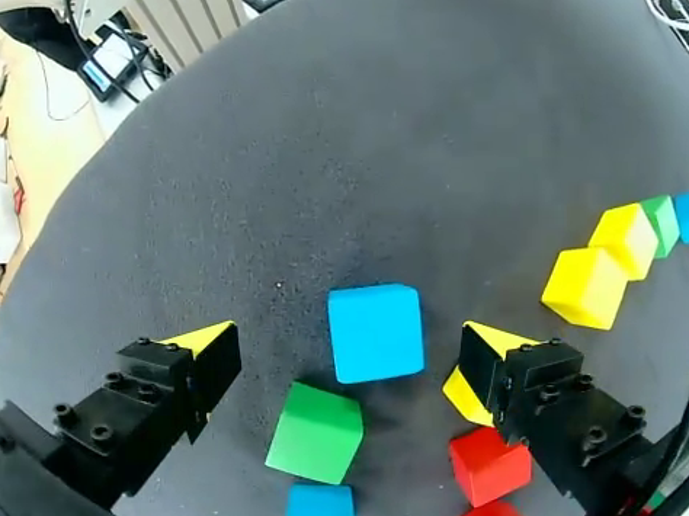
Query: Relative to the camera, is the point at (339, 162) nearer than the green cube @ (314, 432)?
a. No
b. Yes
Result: a
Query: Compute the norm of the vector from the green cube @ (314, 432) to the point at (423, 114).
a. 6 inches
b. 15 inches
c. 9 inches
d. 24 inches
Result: a
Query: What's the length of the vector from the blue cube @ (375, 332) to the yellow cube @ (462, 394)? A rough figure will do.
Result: 2 inches
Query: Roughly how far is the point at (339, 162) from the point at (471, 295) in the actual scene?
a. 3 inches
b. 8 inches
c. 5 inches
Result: a
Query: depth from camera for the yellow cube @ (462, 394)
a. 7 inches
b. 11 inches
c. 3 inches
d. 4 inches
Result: d
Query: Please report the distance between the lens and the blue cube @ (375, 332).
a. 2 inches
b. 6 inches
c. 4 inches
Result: c
